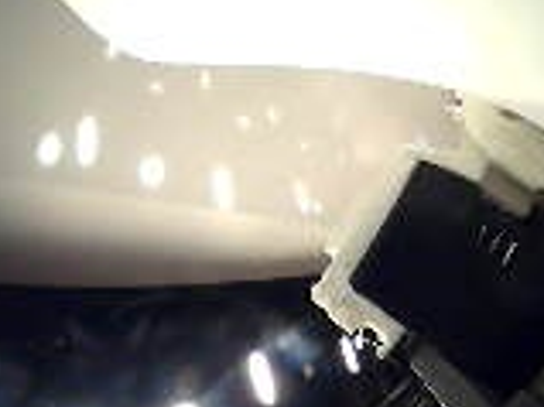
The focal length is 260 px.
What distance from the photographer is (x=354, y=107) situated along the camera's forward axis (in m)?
1.006

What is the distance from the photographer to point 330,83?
891 millimetres

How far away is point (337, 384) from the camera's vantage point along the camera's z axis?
11.718 feet

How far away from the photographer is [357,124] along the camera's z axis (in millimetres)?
1089

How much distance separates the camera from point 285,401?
3089 millimetres

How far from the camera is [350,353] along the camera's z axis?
3950mm

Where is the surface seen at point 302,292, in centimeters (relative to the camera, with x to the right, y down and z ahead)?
(52.7, 156.8, 436.1)

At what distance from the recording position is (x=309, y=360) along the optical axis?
3.653 m

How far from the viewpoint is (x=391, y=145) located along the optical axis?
49.42 inches

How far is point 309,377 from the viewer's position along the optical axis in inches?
136.79

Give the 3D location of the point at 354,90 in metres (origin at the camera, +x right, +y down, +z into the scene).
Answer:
(0.310, -0.444, 0.931)
